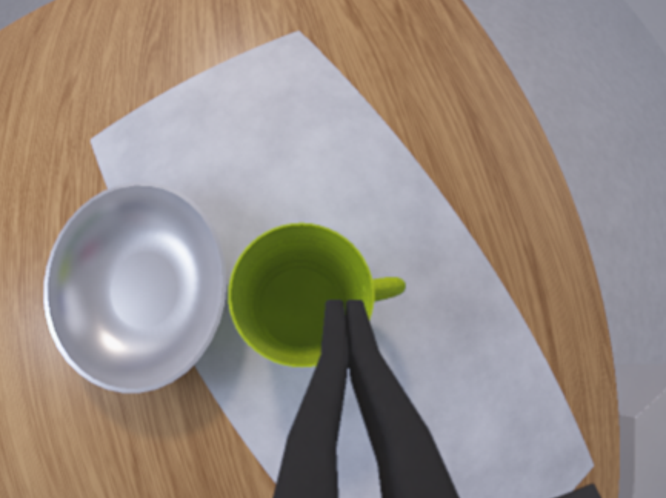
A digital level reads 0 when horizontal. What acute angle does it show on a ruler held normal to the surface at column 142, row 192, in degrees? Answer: 26 degrees
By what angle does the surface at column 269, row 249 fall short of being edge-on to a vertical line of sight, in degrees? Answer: 3 degrees
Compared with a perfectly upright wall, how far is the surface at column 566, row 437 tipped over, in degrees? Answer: 90 degrees
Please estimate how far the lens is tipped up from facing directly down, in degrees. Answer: 15 degrees
